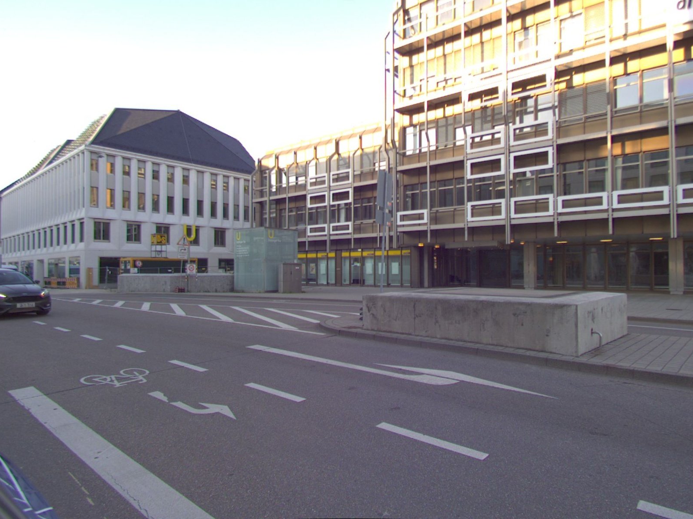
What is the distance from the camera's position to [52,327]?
424 inches

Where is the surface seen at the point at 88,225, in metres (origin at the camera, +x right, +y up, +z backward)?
(-24.20, 3.11, -40.77)

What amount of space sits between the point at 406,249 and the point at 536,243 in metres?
9.33

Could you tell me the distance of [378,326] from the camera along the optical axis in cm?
817

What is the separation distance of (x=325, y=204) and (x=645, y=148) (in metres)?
22.3

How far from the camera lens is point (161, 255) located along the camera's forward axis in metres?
45.8

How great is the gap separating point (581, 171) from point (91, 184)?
41.1 m

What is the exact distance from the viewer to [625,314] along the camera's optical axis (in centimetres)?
809

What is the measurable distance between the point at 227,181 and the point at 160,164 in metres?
8.16

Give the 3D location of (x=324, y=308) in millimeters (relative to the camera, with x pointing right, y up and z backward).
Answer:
(-842, -1816, -16486)

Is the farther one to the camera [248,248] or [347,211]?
[347,211]

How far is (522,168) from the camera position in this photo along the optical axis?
977 inches

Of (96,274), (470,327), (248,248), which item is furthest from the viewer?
(96,274)

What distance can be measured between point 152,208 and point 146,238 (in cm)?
323

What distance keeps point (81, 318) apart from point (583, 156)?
23.8 m

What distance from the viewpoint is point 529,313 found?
6.32 metres

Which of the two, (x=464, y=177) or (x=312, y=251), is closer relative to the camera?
(x=464, y=177)

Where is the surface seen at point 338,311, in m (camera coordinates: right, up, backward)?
(-0.29, -1.75, -14.93)

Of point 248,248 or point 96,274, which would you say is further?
point 96,274

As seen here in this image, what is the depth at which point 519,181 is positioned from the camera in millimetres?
25352

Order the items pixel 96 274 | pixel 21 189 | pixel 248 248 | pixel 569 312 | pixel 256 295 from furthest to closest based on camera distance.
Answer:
pixel 21 189, pixel 96 274, pixel 248 248, pixel 256 295, pixel 569 312

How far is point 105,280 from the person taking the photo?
3835cm

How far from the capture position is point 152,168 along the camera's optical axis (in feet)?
149
